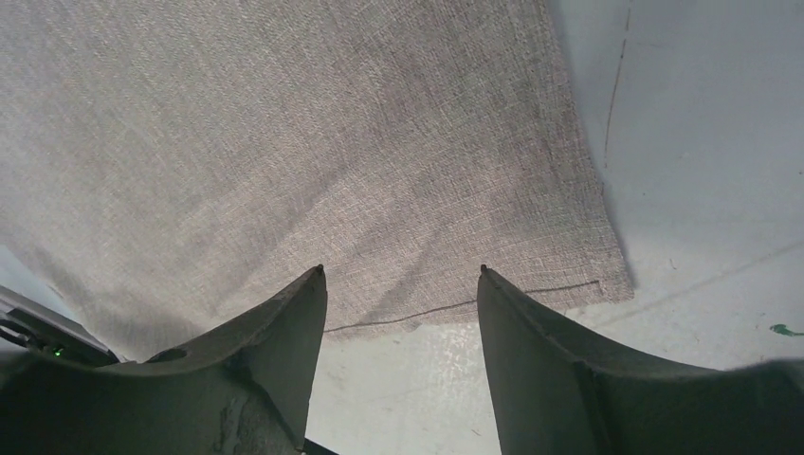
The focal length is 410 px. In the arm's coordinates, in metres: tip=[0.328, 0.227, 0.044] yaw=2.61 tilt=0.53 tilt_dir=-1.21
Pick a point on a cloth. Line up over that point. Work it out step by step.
Cloth: at (249, 139)
Spot straight below the gripper: (431, 231)
Error right in the picture ~ -0.090 m
Error up in the picture ~ 0.027 m
Picture right, in the arm's axes = (cos(yaw), sin(yaw)) = (cos(2.61), sin(2.61)) = (-0.862, 0.507)
Picture up, in the arm's axes = (-sin(yaw), cos(yaw)) = (-0.507, -0.862)
Move = error right * picture right + error up * picture up = -0.090 * (-0.862, 0.507) + 0.027 * (-0.507, -0.862) = (0.064, -0.069) m
New position = tip + move = (0.328, 0.227) + (0.064, -0.069) = (0.392, 0.158) m
Length of the move = sqrt(0.064**2 + (-0.069)**2) = 0.094 m
Already lined up (within 0.02 m)? 0.094 >= 0.02, so no
